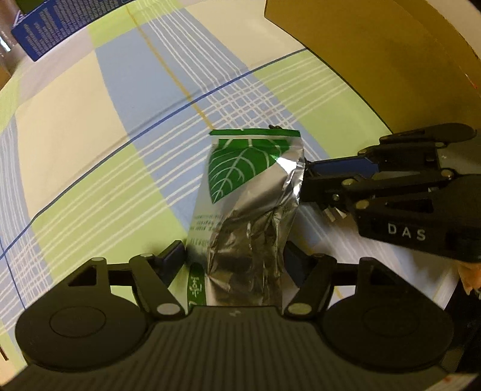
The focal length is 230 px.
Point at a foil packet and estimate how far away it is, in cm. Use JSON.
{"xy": [248, 197], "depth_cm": 12.9}
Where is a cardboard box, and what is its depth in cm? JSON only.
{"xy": [403, 57], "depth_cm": 13.9}
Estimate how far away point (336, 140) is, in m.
0.202
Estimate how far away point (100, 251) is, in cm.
16.2
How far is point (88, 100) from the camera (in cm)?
19.6
